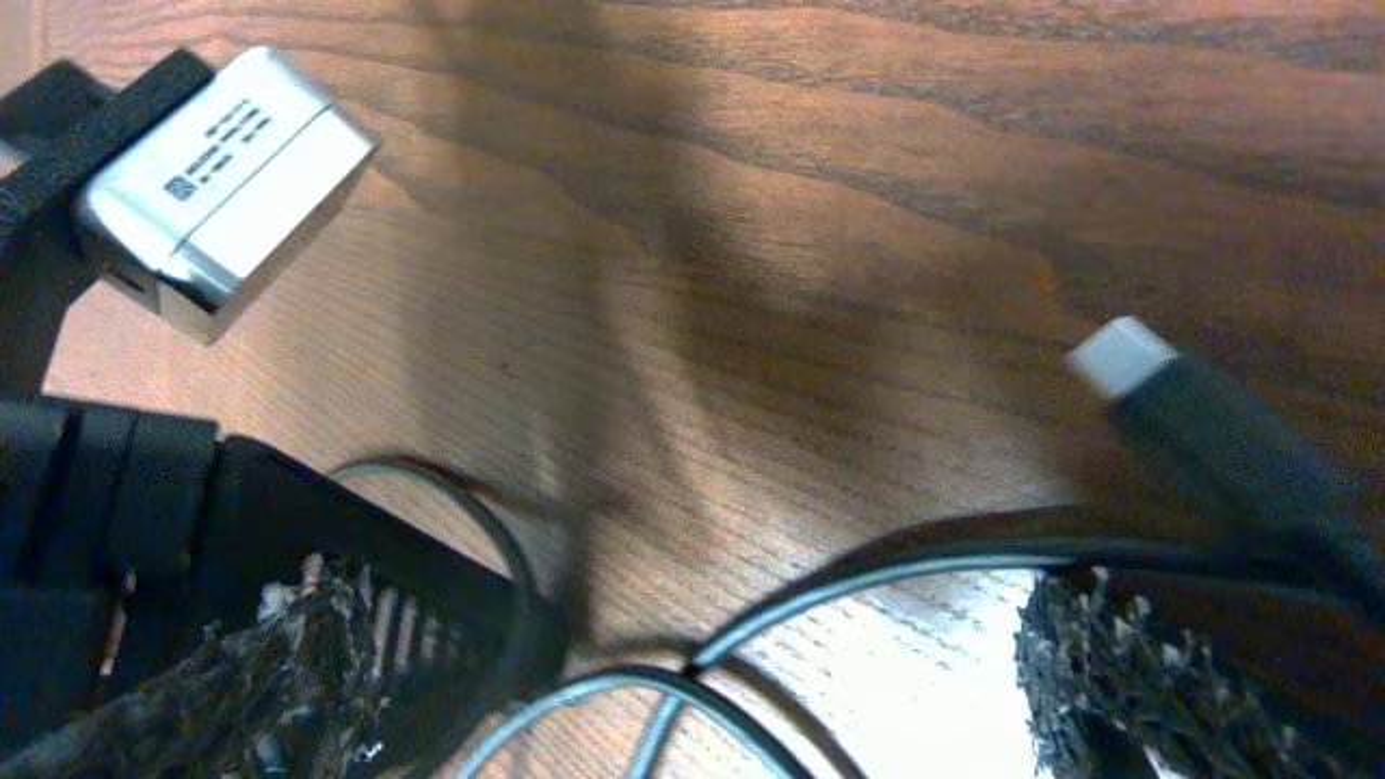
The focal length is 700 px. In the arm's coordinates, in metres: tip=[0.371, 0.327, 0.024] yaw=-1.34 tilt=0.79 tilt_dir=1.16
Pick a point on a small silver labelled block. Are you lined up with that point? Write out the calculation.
Small silver labelled block: pixel (228, 159)
Where the gripper would land if lowered straight down: (799, 595)
Offset right in the picture ≈ -0.069 m
Offset up in the picture ≈ 0.072 m
Picture right, in the arm's axes = (cos(yaw), sin(yaw)) = (cos(-1.34), sin(-1.34)) = (0.229, -0.973)
Picture up, in the arm's axes = (-sin(yaw), cos(yaw)) = (0.973, 0.229)
Move = offset right × picture right + offset up × picture up = -0.069 × (0.229, -0.973) + 0.072 × (0.973, 0.229) = (0.054, 0.084) m
New position = tip + move = (0.371, 0.327) + (0.054, 0.084) = (0.425, 0.411) m
Distance to move = √(0.054² + 0.084²) = 0.100 m
Lined up (within 0.02 m)? 0.100 ≥ 0.02, so no
